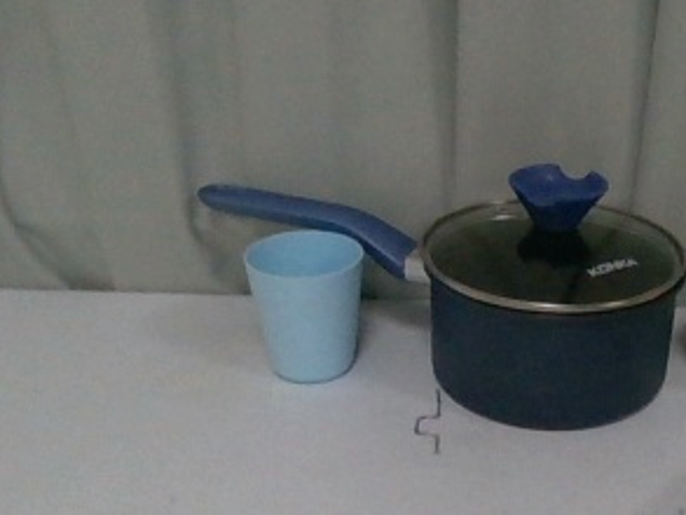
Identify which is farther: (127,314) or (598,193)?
(127,314)

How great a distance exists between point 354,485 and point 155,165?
11.19 inches

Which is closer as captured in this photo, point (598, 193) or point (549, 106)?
point (598, 193)

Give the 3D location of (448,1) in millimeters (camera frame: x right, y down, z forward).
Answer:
(68, -161, 609)

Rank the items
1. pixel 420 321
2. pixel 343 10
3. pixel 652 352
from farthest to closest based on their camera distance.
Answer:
pixel 420 321 > pixel 343 10 > pixel 652 352

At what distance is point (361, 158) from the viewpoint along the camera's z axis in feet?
2.166

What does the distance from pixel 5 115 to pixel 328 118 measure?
8.87 inches

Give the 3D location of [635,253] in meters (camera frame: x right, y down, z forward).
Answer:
(0.180, -0.003, 0.563)

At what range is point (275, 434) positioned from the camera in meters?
0.578

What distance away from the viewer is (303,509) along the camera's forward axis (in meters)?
0.508

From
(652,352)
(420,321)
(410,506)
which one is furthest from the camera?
(420,321)

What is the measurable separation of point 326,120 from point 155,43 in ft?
0.387

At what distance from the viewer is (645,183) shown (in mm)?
640

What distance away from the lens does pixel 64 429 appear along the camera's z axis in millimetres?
595

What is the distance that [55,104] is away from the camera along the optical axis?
26.81 inches

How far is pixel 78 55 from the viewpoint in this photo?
2.128 feet

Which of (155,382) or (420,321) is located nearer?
(155,382)

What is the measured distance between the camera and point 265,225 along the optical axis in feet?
2.299

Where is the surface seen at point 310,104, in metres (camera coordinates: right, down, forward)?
(-0.020, -0.101, 0.647)

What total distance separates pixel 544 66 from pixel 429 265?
0.507ft

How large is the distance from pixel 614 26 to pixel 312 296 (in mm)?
257

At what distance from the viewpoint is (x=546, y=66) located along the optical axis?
0.615 meters

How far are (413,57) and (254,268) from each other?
172 millimetres
